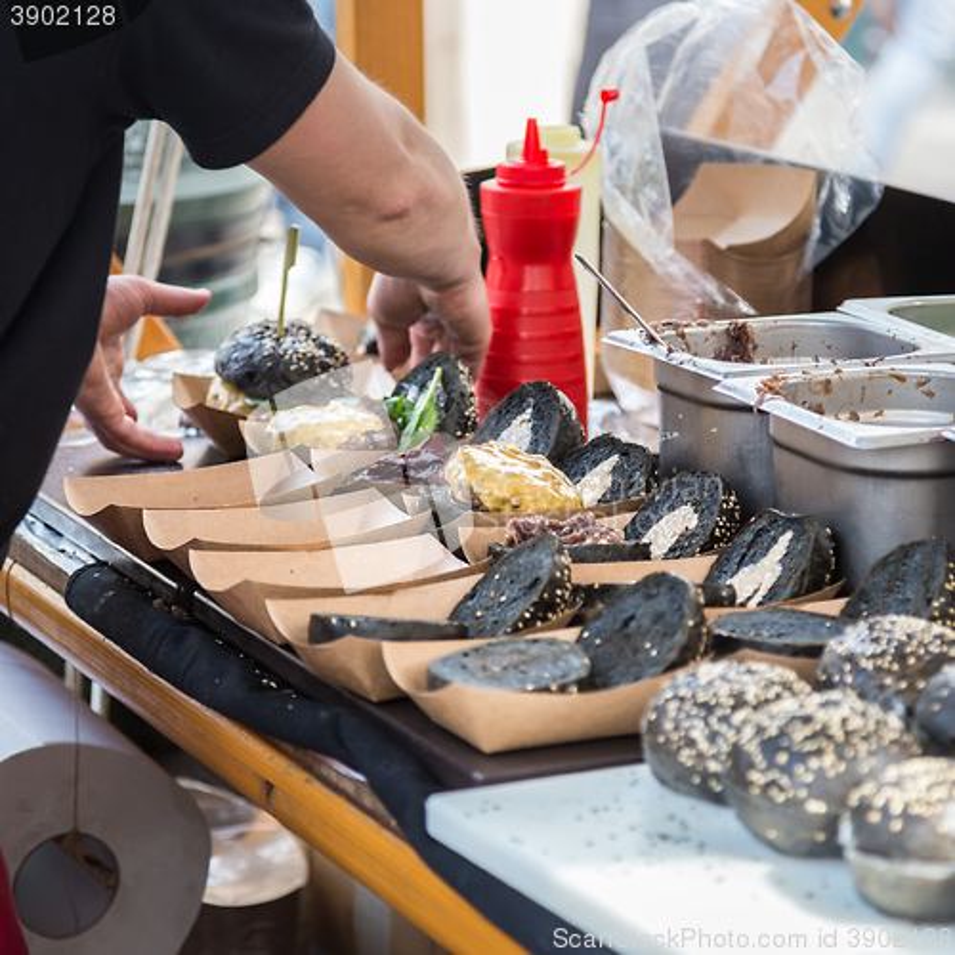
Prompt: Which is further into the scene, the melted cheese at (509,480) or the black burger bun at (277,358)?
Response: black burger bun

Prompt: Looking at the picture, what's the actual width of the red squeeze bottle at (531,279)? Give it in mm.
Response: 64

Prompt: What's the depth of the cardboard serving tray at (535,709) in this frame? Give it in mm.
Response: 914

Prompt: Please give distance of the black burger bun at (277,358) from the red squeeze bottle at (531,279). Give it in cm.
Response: 20.6

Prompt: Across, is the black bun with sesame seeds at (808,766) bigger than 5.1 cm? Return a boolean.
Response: True

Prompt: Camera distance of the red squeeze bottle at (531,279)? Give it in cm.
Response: 137.6

